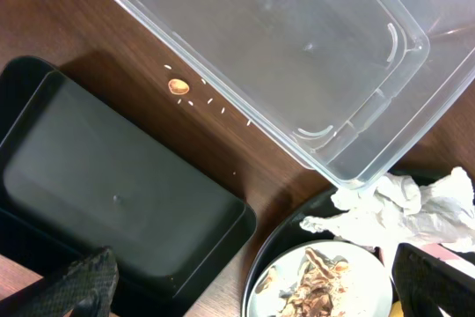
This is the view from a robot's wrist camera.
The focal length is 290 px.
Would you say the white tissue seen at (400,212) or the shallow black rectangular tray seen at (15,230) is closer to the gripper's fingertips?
white tissue

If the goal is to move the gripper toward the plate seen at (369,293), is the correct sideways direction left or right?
right

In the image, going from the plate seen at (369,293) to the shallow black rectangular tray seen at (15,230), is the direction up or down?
up

